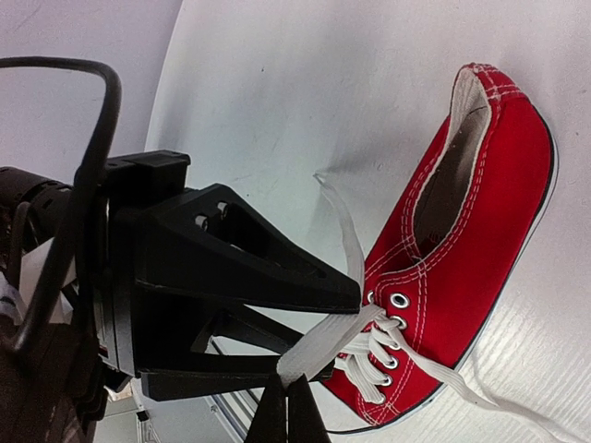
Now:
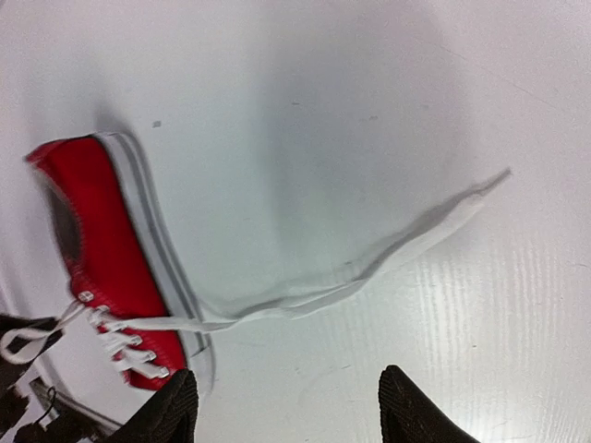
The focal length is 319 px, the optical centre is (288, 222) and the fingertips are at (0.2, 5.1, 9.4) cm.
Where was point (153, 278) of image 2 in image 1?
[479, 330]
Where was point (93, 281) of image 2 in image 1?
[428, 296]
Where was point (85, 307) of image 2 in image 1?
[375, 305]
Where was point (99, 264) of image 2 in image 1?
[450, 283]
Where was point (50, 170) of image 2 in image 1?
[496, 122]
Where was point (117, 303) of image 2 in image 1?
[424, 331]
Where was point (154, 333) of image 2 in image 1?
[418, 372]
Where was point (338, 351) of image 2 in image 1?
out of view
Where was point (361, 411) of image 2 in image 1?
out of view
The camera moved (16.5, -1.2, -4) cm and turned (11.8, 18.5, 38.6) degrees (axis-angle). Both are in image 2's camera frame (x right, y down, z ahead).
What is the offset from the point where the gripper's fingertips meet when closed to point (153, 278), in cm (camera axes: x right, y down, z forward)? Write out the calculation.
Match in image 1: (479, 330)
Lens distortion: too large to triangulate
Depth ≈ 19.8 cm
Right of the camera ≈ -9.0 cm
Down from the camera ≈ 3.8 cm
From the fingertips = (right, down, depth) − fingertips = (-9.0, 3.8, 19.8) − (0.2, 5.1, 9.4) = (-9.2, -1.3, 10.4) cm
Between the fingers? no
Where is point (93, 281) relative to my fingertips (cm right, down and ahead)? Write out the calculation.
Match in image 1: (428, 296)
Lens distortion: too large to triangulate
Depth ≈ 17.9 cm
Right of the camera ≈ -12.7 cm
Down from the camera ≈ 3.9 cm
From the fingertips = (right, down, depth) − fingertips = (-12.7, 3.9, 17.9) − (0.2, 5.1, 9.4) = (-12.9, -1.2, 8.5) cm
Between the fingers? no
